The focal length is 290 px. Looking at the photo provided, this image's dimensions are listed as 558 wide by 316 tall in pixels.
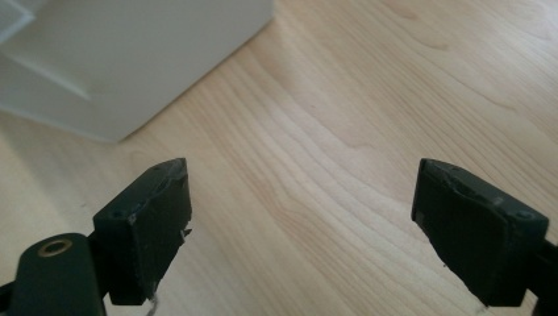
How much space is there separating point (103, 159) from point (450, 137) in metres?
0.240

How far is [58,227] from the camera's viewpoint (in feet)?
0.617

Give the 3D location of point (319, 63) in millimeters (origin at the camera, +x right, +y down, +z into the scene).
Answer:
(30, -68, 208)

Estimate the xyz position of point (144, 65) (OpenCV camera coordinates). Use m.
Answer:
(-0.071, -0.049, 0.151)

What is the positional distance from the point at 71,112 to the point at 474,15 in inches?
10.79

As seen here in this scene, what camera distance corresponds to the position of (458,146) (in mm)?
196

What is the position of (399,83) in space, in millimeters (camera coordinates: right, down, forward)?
(87, -53, 205)

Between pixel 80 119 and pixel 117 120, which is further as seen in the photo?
pixel 117 120

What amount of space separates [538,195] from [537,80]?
83 millimetres

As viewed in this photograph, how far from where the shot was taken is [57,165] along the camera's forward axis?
7.67 inches

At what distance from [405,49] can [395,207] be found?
11.5cm

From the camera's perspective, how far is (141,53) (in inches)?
5.61

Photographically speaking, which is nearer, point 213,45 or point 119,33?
point 119,33

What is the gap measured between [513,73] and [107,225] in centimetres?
26.4

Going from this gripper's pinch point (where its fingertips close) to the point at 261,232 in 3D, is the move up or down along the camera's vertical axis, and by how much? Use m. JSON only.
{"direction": "down", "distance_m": 0.042}

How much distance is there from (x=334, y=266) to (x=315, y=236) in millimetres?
23

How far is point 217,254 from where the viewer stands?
0.606ft

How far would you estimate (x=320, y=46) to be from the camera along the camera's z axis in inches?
8.27

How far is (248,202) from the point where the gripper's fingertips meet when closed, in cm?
8.7

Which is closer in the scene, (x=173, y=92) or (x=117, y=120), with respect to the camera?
(x=117, y=120)

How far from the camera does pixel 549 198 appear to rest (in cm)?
19.0

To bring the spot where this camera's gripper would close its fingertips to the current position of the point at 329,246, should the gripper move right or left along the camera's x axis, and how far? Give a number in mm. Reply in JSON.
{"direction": "right", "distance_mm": 24}

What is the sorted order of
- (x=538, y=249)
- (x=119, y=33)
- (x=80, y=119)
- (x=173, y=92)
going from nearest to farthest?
1. (x=538, y=249)
2. (x=119, y=33)
3. (x=80, y=119)
4. (x=173, y=92)

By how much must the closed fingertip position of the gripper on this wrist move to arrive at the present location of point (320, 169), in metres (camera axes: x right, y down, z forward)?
(0.020, 0.001, 0.082)

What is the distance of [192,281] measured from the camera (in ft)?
0.597

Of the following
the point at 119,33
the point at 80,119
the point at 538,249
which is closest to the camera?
the point at 538,249

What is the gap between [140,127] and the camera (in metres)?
0.199
